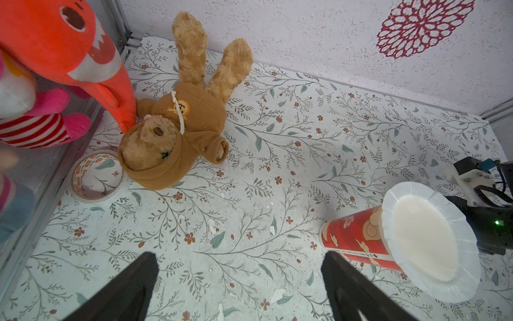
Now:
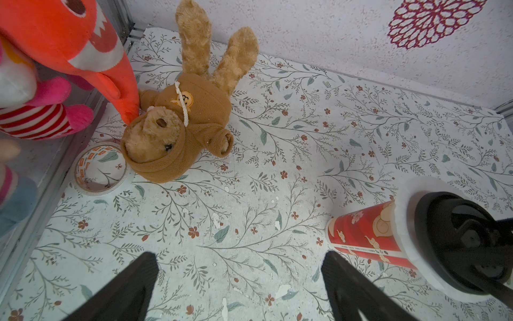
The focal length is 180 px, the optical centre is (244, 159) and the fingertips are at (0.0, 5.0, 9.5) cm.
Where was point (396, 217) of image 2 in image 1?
[383, 222]
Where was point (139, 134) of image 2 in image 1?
[136, 142]
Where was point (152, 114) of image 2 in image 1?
[148, 123]
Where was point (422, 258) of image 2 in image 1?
[408, 261]
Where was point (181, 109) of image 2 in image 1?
[178, 118]
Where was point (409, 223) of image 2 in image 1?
[396, 227]
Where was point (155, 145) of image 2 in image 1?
[152, 153]
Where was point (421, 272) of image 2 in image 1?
[407, 274]
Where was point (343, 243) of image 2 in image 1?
[336, 247]
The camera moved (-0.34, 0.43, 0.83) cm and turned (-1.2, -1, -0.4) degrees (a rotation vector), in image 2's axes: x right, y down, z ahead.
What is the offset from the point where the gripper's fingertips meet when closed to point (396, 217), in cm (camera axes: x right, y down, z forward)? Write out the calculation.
Match in image 1: (383, 222)
Lens distortion: small
With the camera's turn undone = (383, 222) rotated by (1.2, 1, 0.4) degrees = (387, 220)
Disparity in x = 387 - 396 = -9 px, too small to triangulate
Estimated depth ≈ 19.1 cm
Right of the camera ≈ 16.2 cm
Down from the camera ≈ 5.9 cm
Offset = (right, down, depth) - fingertips = (16.2, 5.9, 19.1) - (0.0, 5.0, 9.5) = (16.2, 0.9, 9.6) cm
Is that point where the fingertips would close? no
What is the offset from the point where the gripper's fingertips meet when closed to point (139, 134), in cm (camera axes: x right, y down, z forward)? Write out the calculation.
Match in image 1: (136, 142)
Lens distortion: small
With the camera's turn undone = (136, 142) rotated by (1.2, 1, 0.4) degrees = (140, 138)
Disparity in y = 138 - 134 = 4 px, too small to triangulate
Estimated depth ≈ 27.0 cm
Right of the camera ≈ -15.7 cm
Down from the camera ≈ -3.4 cm
Offset = (right, down, depth) - fingertips = (-15.7, -3.4, 27.0) - (0.0, 5.0, 9.5) = (-15.7, -8.4, 17.5) cm
Is that point where the fingertips would close? no
